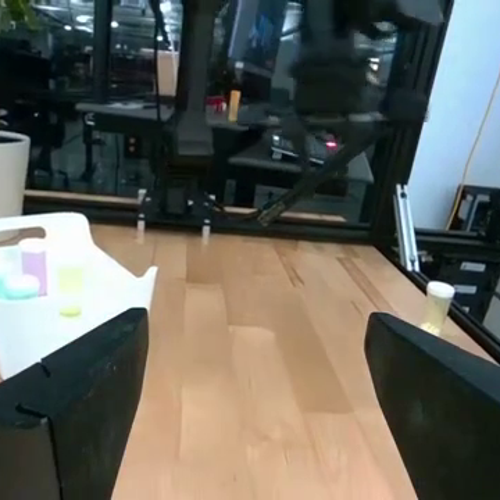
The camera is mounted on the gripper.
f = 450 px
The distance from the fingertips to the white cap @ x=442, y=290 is 43 centimeters.
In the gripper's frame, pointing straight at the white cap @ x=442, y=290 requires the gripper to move down.
